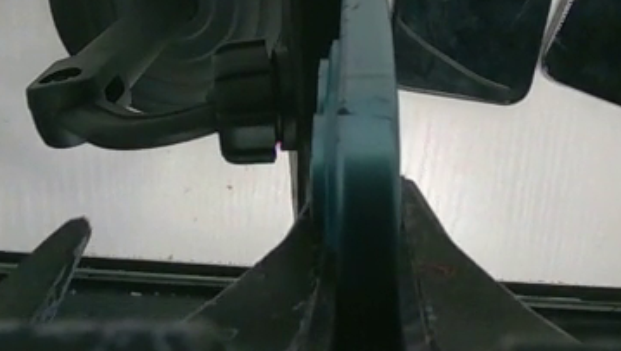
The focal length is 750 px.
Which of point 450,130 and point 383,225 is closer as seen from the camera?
point 383,225

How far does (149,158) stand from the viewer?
36.3cm

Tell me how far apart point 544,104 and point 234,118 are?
0.745ft

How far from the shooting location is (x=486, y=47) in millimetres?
338

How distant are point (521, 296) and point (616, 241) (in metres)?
0.057

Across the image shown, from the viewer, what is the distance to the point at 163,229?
37.6 cm

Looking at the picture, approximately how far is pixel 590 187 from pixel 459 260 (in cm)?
29.5

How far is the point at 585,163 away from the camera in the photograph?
14.37 inches

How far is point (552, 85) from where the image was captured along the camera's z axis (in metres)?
0.350

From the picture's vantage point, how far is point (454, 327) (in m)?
0.079

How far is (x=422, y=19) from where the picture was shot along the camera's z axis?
33.4 cm

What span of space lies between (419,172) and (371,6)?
0.244m

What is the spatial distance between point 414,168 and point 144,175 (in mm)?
130

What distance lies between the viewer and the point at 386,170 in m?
0.100

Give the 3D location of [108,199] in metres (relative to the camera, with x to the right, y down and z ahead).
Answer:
(-0.096, 0.011, 0.371)

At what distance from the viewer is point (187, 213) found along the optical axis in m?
0.373

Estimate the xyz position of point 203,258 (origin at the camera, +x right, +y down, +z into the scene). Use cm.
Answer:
(-5.2, 4.0, 38.2)

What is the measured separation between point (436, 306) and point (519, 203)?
0.301 meters

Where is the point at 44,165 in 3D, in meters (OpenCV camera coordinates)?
(-0.124, -0.006, 0.365)
